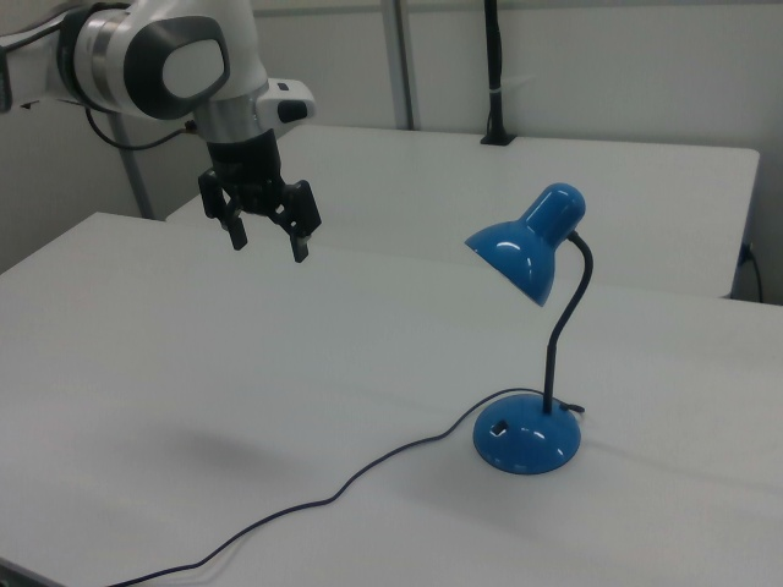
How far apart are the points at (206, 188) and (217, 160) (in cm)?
8.0
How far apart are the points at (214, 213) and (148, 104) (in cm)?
24.4
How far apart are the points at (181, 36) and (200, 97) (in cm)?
5.8
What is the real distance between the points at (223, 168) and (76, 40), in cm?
19.3
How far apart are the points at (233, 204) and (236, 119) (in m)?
0.132
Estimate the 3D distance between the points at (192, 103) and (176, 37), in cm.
6.1
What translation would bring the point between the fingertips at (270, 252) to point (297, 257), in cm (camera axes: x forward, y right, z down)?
-3.3, 3.8, 0.8
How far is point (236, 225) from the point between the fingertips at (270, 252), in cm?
5.4
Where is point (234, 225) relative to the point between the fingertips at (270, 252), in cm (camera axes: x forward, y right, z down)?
-0.5, -4.4, -3.3
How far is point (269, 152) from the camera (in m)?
0.817
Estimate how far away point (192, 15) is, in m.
0.685
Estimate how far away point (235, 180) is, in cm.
81.7
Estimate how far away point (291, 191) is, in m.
0.823
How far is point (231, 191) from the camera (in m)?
0.868
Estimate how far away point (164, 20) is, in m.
0.665
